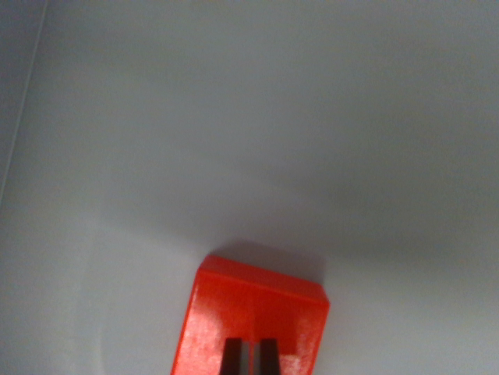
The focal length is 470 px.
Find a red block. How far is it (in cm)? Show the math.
Position in the image: (252, 304)
Edge pixels: (186, 313), (318, 347)
Apparent size = sqrt((318 - 186)**2 + (347 - 313)**2) = 136 px
Physical size ~ 4.2 cm
Distance = focal length * physical size / apparent size = 470 * 4.2 / 136 = 14.5 cm
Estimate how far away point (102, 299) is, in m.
0.168
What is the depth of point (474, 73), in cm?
15.8
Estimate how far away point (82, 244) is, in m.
0.166
